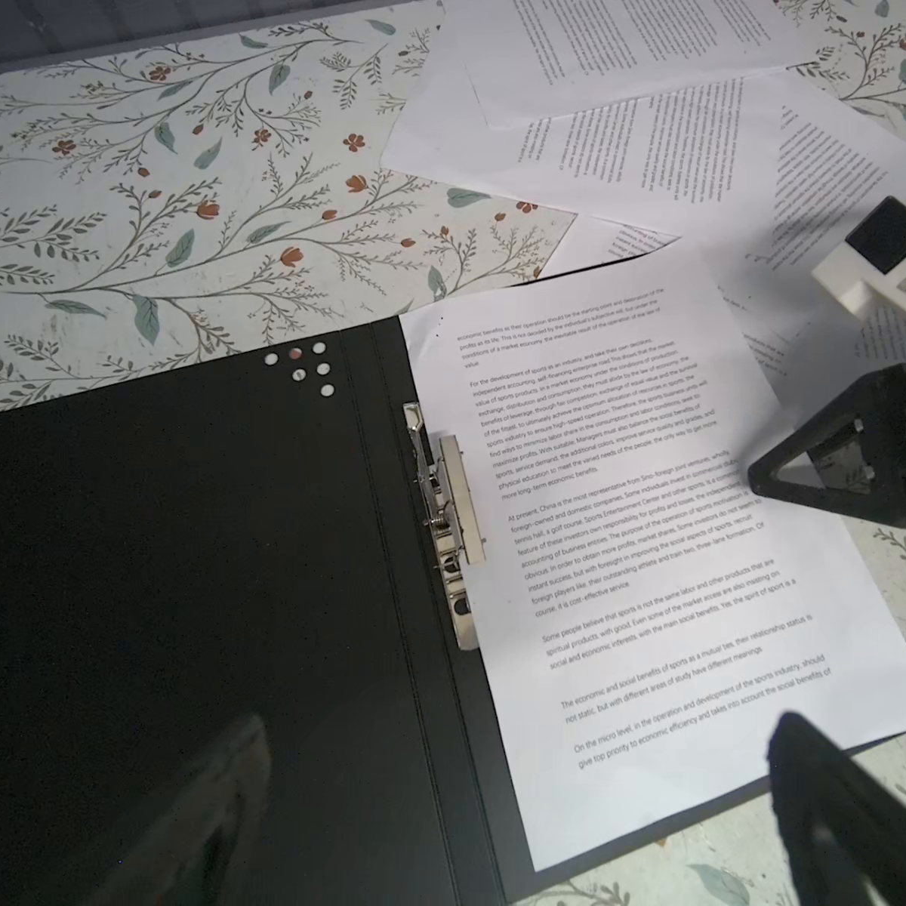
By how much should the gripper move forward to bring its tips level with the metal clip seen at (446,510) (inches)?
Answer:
Roughly 7.2 inches.
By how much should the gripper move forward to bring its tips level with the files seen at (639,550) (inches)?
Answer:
Roughly 6.9 inches.
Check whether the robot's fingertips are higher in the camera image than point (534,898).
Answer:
Yes.
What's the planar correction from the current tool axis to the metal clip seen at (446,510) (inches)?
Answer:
Left by 1.4 inches; down by 2.7 inches.
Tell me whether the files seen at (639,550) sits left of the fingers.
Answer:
No.
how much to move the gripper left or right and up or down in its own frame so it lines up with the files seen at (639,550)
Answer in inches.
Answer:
Right by 2.9 inches; down by 3.5 inches.
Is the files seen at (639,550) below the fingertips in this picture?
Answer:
No.
